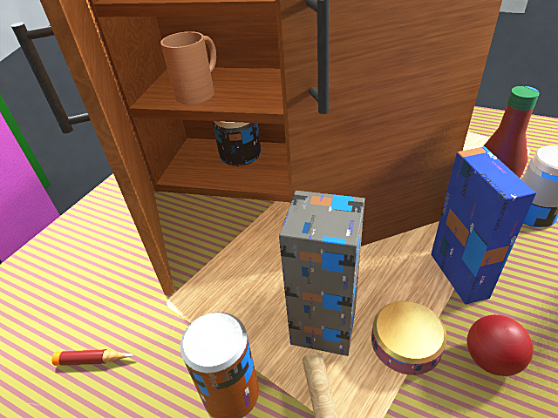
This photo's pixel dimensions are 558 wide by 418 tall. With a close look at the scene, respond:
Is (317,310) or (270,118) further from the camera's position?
(270,118)

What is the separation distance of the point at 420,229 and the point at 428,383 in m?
0.25

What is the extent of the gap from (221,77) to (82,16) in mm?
291

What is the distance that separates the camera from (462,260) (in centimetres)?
53.8

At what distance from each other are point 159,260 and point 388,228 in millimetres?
338

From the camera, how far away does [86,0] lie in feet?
1.85

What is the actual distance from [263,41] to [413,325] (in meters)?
0.51

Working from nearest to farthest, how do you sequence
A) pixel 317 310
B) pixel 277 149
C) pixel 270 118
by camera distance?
pixel 317 310 < pixel 270 118 < pixel 277 149

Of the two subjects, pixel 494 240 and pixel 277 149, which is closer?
pixel 494 240

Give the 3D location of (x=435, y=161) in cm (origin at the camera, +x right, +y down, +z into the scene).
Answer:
(21.7, -6.6, 57.9)

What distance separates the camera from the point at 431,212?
649 mm

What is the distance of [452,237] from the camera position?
0.55 metres

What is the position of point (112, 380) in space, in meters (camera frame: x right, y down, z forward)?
(-0.205, 0.211, 0.513)

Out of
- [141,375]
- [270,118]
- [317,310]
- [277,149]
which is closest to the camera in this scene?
[317,310]

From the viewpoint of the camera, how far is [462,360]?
1.640 feet

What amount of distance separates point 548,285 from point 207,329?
18.31 inches

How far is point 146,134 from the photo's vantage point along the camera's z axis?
72.7 cm

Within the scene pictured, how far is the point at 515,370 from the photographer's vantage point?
0.45 m

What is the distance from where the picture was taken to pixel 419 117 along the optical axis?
51.8 cm

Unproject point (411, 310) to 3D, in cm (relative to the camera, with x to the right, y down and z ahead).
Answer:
(16.3, 12.5, 51.5)

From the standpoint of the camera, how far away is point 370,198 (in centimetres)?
58.2

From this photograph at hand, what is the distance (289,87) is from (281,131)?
399 mm

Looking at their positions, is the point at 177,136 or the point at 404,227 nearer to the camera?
the point at 404,227
